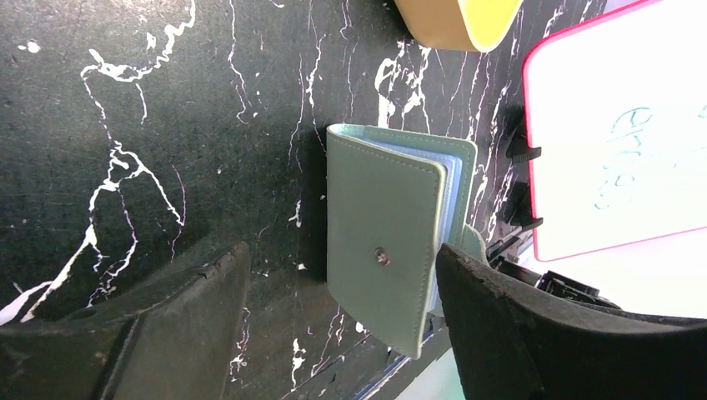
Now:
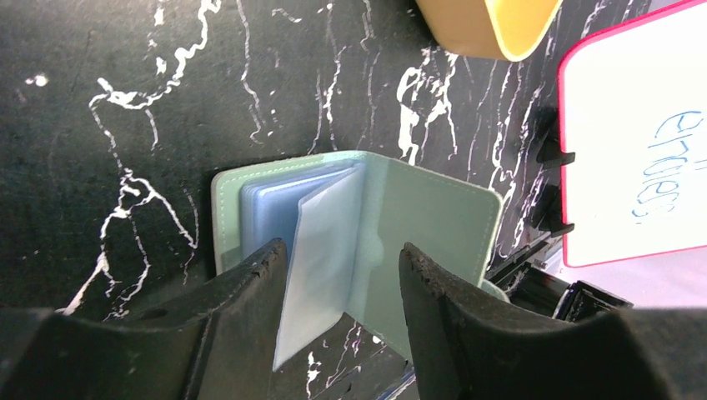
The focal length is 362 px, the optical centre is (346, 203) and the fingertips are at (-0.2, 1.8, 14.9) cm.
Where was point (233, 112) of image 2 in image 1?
[219, 91]
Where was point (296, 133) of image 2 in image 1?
[280, 116]
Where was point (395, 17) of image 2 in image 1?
[372, 9]
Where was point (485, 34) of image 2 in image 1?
[454, 25]
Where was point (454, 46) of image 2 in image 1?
[427, 38]
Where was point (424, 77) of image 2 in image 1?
[400, 68]
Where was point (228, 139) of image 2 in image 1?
[215, 117]
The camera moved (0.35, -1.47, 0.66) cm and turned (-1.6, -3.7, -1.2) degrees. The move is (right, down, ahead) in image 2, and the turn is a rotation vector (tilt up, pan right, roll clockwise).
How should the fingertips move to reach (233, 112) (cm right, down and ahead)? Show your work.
In image 1: (219, 91)
Lens distortion: small
Without the rotation = (219, 91) rotated by (1.6, 3.7, 1.2) degrees = (246, 80)
Disparity in y = 80 - 112 = -32 px
Pixels from centre = 80 - 203 = -123 px
Depth = (focal length * move down - pixels from centre * move ahead) / disparity = (362 * (-1.47) - (-123) * 0.66) / (-32) = (-532.14 - (-81.18)) / (-32) = -450.96 / (-32) = 14.1 cm
Right of the camera = (x - centre x) * depth / focal length = (233 - 346) * 14.1 / 362 = -4.4 cm
Down from the camera = (y - centre y) * depth / focal length = (112 - 203) * 14.1 / 362 = -3.5 cm
Offset = (right, down, depth) - fingertips = (-4.4, -3.5, 14.1) - (-0.2, 1.8, 14.9) = (-4.2, -5.3, -0.8) cm
Between the fingers? no
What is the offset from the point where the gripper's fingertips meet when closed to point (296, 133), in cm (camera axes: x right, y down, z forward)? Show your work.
In image 1: (280, 116)
Lens distortion: small
Without the rotation = (280, 116) rotated by (1.6, 3.7, 1.2) degrees = (305, 105)
Disparity in y = 105 - 133 = -28 px
Pixels from centre = 105 - 203 = -98 px
Depth = (focal length * move down - pixels from centre * move ahead) / disparity = (362 * (-1.47) - (-98) * 0.66) / (-28) = (-532.14 - (-64.68)) / (-28) = -467.46 / (-28) = 16.7 cm
Right of the camera = (x - centre x) * depth / focal length = (296 - 346) * 16.7 / 362 = -2.3 cm
Down from the camera = (y - centre y) * depth / focal length = (133 - 203) * 16.7 / 362 = -3.2 cm
Offset = (right, down, depth) - fingertips = (-2.3, -3.2, 16.7) - (-0.2, 1.8, 14.9) = (-2.1, -5.0, 1.8) cm
Between the fingers? no
